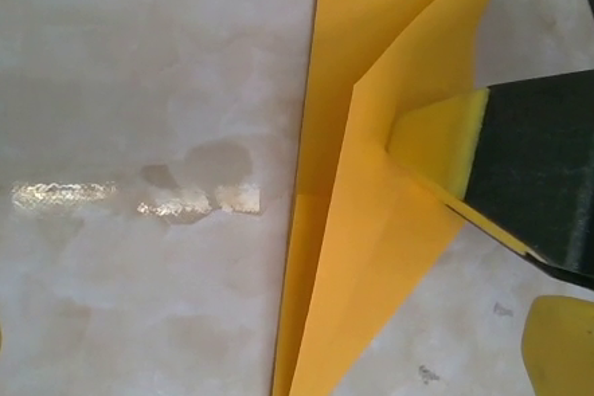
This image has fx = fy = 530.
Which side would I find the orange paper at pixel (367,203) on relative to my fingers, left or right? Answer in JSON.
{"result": "right"}

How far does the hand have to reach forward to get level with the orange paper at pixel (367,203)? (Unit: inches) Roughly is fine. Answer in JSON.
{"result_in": 4}

